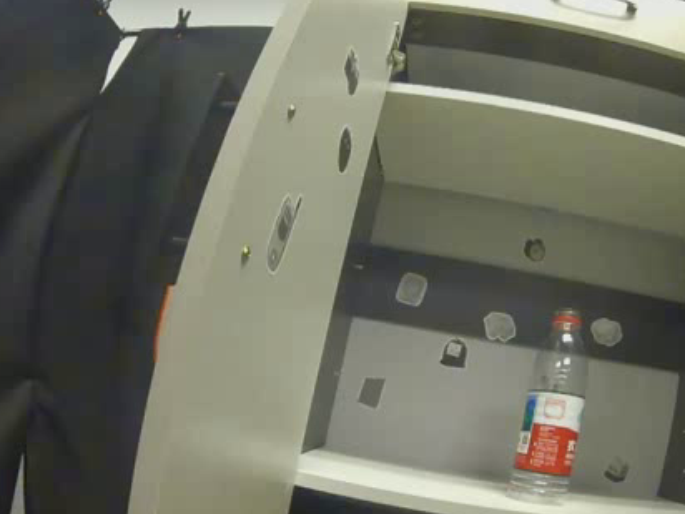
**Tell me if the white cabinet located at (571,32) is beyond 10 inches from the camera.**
yep

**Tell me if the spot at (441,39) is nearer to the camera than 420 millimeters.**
nope

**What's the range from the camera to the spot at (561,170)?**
62.9 centimeters

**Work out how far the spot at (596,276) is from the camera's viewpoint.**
71.1 centimeters

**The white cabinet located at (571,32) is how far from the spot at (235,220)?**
55.0 centimeters

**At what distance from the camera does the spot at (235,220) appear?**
25.0 centimeters

